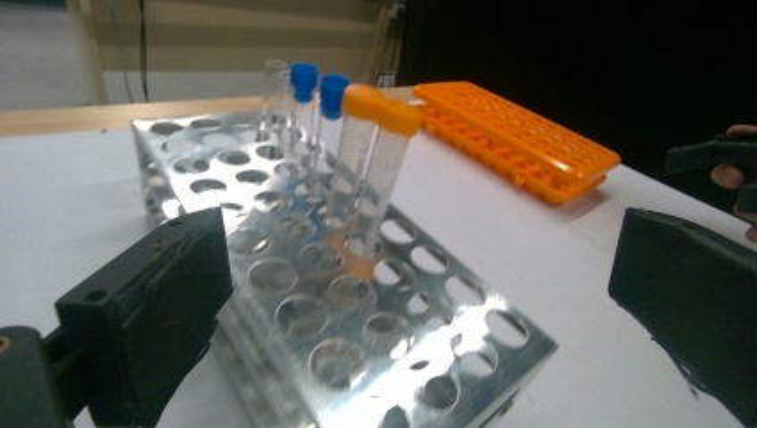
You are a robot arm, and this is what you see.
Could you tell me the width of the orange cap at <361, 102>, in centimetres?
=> 2.0 cm
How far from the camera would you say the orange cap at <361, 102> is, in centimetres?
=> 18.6 cm
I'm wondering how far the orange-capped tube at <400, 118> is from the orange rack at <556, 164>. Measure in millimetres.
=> 274 mm
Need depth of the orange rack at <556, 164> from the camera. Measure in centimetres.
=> 39.6 cm
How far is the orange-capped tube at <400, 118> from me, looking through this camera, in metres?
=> 0.182 m
